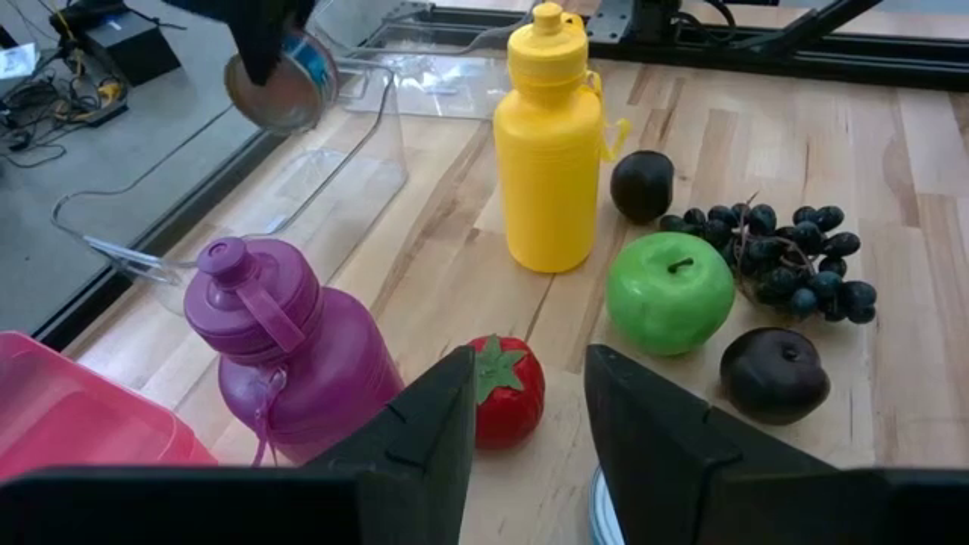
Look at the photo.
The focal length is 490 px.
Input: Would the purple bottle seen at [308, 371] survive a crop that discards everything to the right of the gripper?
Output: Yes.
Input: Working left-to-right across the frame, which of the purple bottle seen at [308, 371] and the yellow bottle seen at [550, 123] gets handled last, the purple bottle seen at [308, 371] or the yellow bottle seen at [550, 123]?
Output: The yellow bottle.
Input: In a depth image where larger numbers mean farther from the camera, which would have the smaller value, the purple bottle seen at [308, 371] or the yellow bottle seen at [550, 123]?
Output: The purple bottle.
